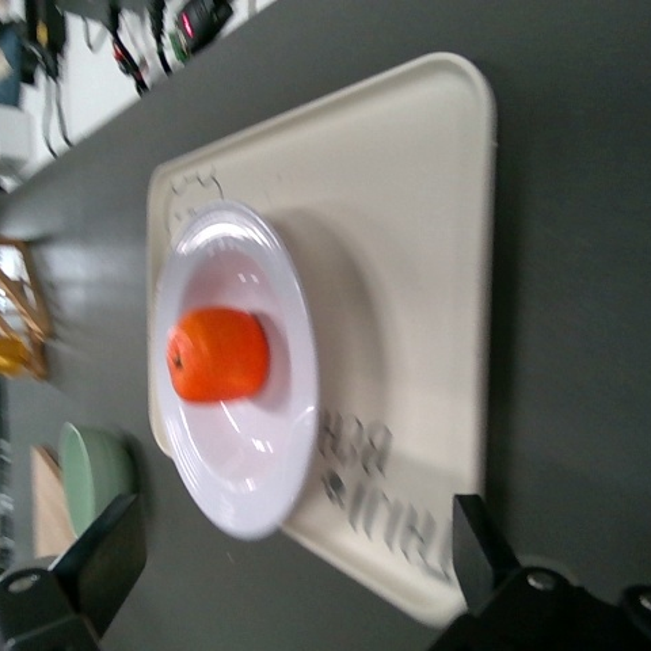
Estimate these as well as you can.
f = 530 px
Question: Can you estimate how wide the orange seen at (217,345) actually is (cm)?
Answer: 6.7

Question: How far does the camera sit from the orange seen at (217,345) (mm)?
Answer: 332

